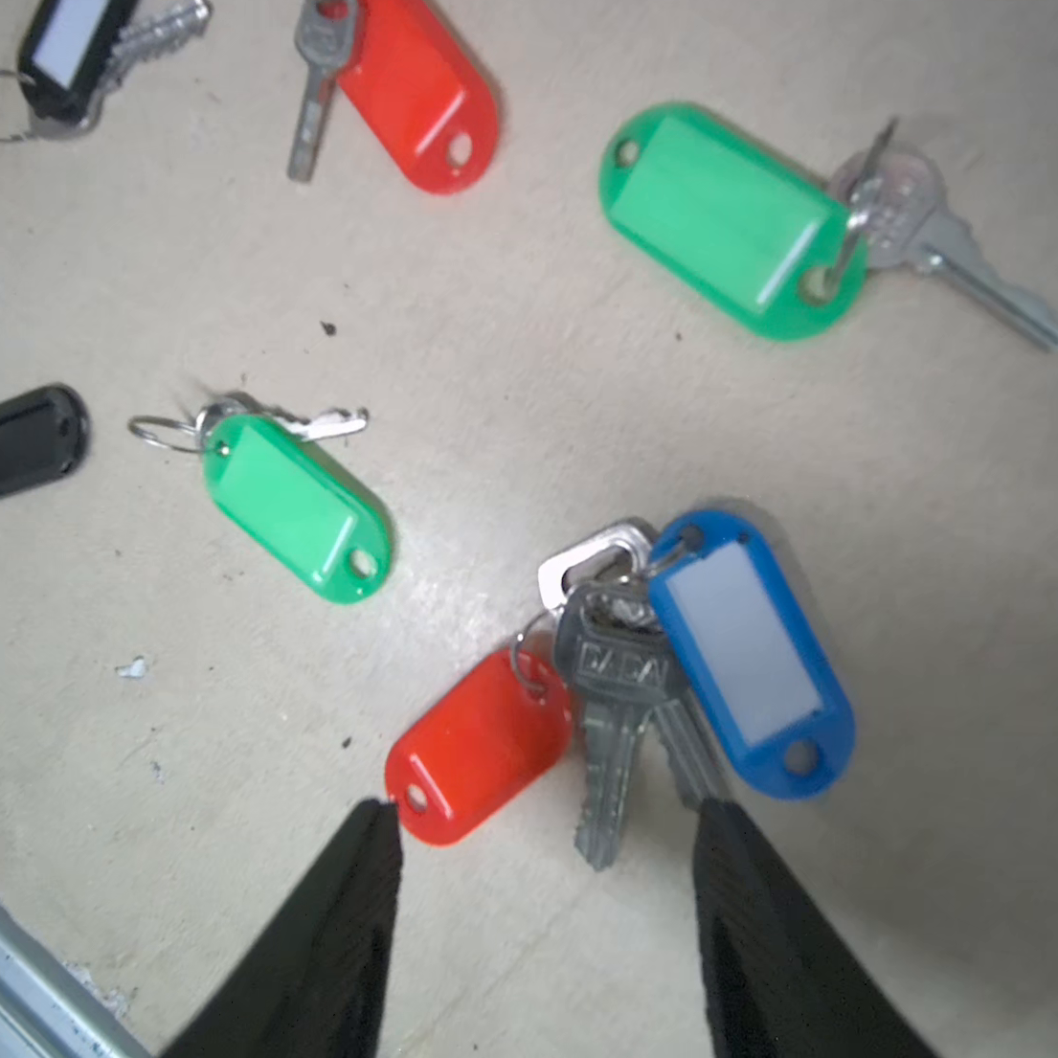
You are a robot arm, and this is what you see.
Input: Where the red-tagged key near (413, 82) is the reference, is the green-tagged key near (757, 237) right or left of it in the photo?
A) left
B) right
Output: B
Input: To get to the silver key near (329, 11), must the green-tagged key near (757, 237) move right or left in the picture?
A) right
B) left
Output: B
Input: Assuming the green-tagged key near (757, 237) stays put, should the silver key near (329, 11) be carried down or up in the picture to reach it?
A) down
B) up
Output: A
